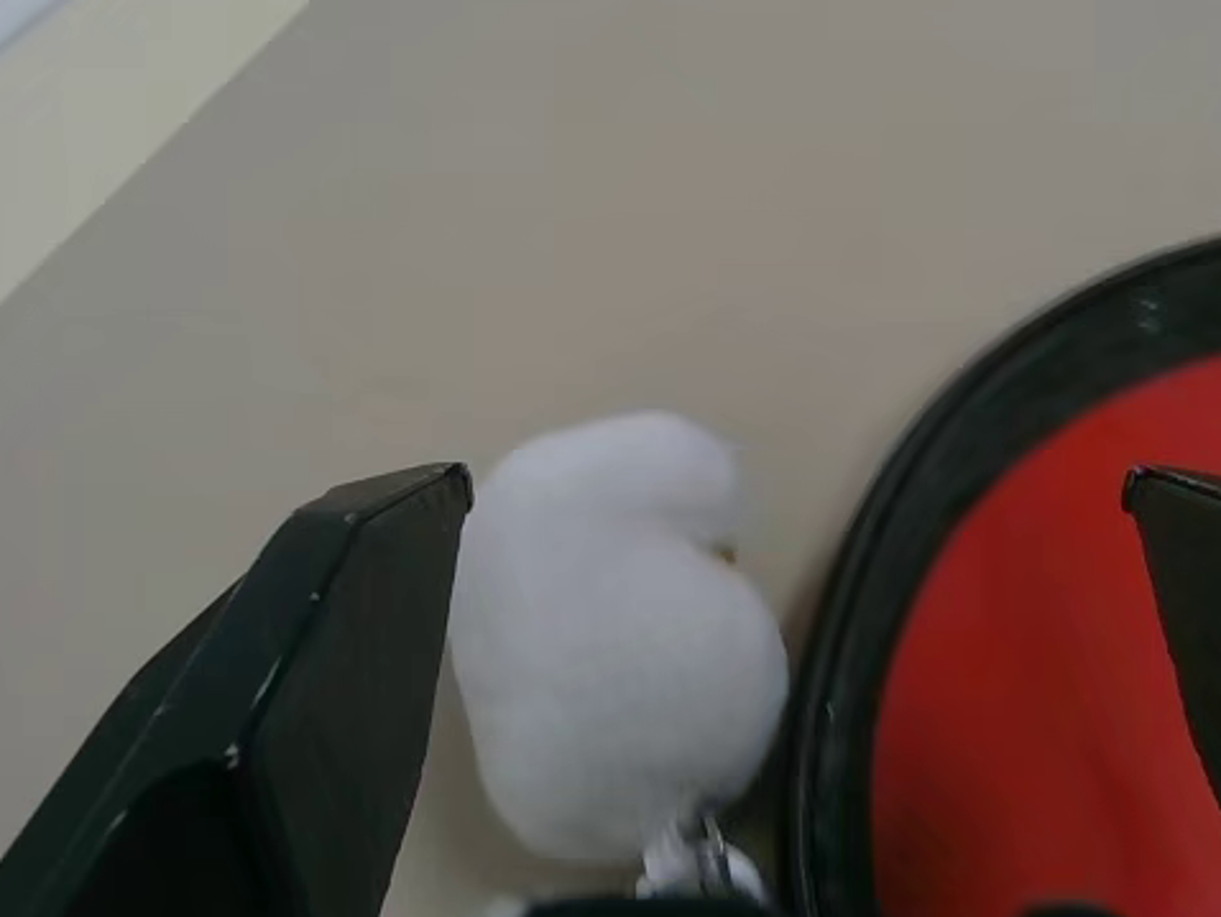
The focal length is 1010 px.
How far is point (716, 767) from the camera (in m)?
0.132
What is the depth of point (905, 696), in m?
0.141
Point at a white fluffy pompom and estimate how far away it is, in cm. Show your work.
Position in the image: (619, 657)
Endpoints: (563, 433), (663, 831)
Size in the image = sqrt((663 - 563)**2 + (831 - 433)**2) = 410 px
Real size ~ 5.6 cm
Distance from the camera = focal length * real size / size in the image = 1010 * 5.6 / 410 = 13.8 cm
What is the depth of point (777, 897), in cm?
12.9
